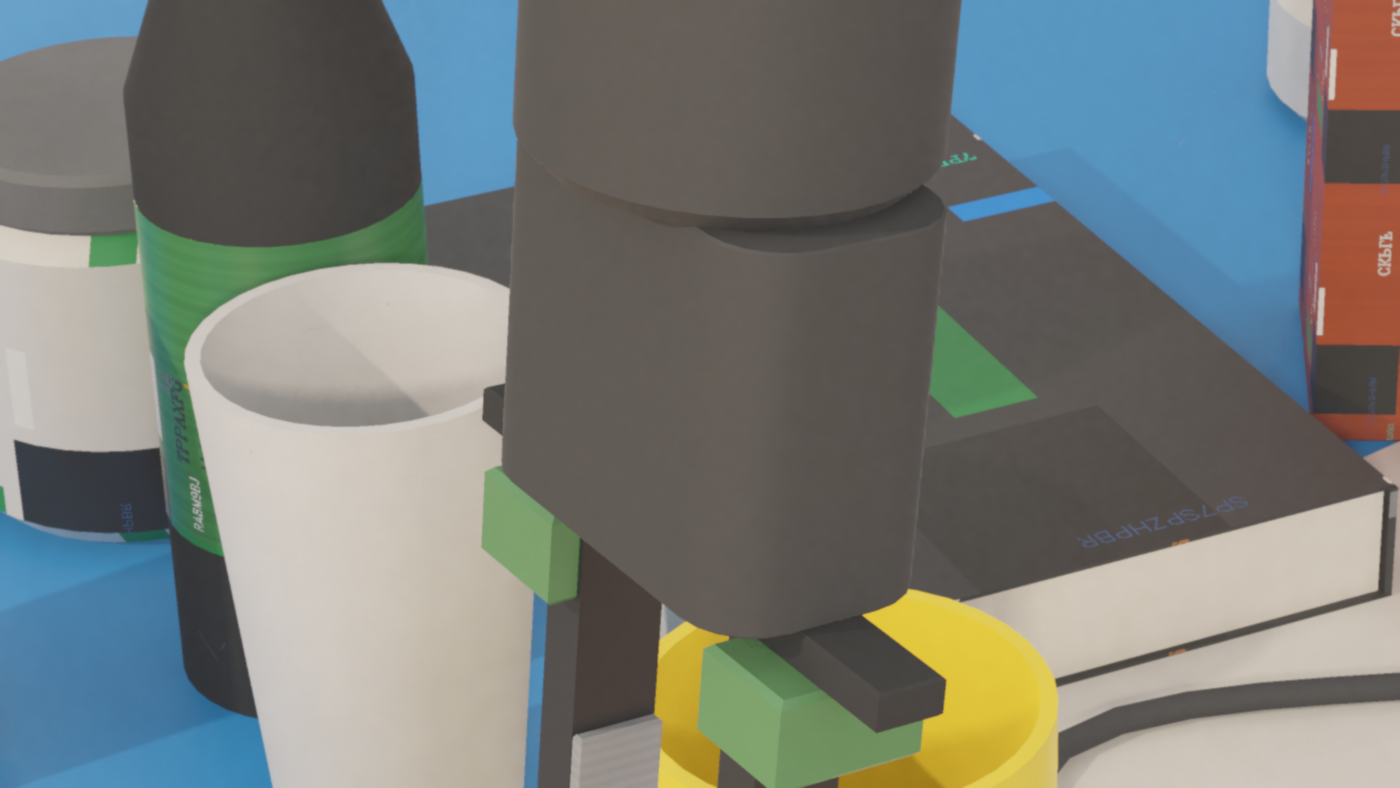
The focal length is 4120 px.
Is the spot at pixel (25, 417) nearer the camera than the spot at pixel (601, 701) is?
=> No.
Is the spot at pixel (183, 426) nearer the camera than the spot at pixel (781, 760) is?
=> No.
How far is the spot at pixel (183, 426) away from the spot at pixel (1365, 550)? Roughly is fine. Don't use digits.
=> Ten inches.
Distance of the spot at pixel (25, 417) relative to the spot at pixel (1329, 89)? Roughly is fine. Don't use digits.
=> Twelve inches.
